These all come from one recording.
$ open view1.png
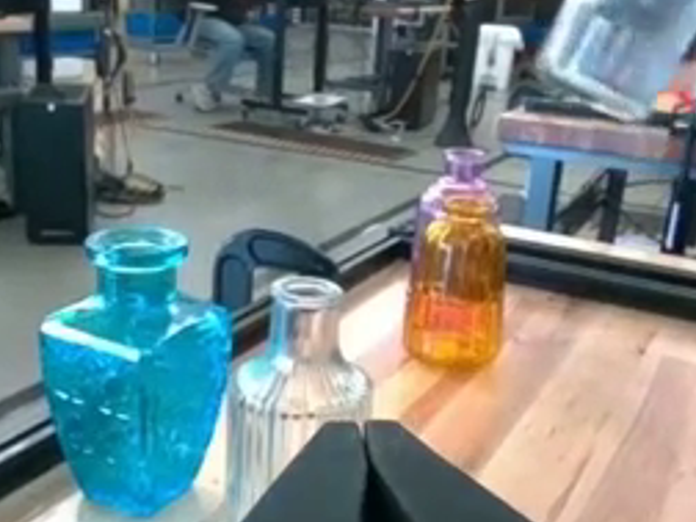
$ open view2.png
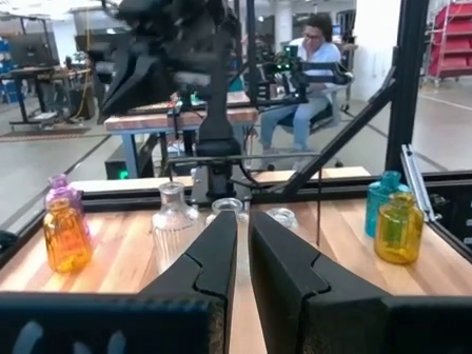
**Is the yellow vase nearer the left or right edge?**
right

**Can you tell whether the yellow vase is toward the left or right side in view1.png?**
right

